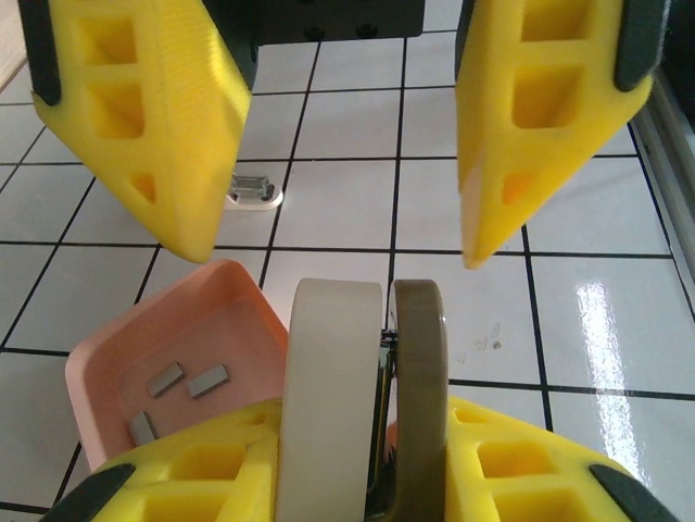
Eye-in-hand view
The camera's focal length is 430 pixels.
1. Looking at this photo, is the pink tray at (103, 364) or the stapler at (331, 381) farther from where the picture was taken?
The pink tray is the more distant one.
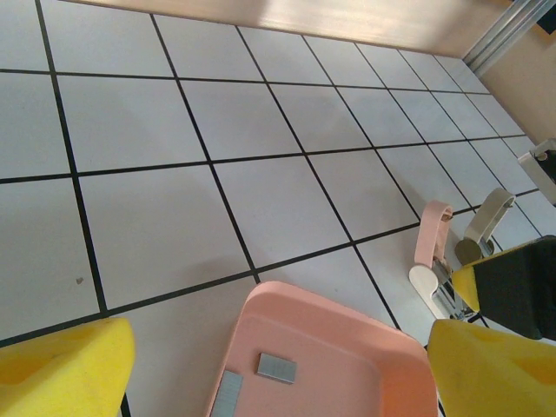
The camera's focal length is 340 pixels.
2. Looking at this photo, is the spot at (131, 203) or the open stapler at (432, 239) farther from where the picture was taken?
The open stapler at (432, 239) is the more distant one.
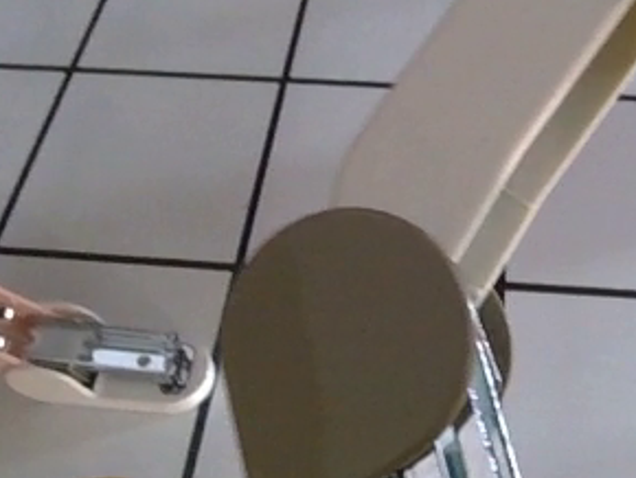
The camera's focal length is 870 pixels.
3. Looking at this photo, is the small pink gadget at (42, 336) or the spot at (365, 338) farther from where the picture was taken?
The small pink gadget at (42, 336) is the more distant one.
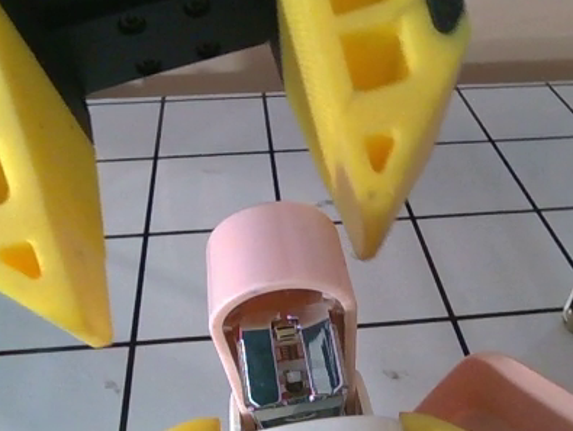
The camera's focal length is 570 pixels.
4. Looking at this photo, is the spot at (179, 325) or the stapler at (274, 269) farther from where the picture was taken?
The spot at (179, 325) is the more distant one.
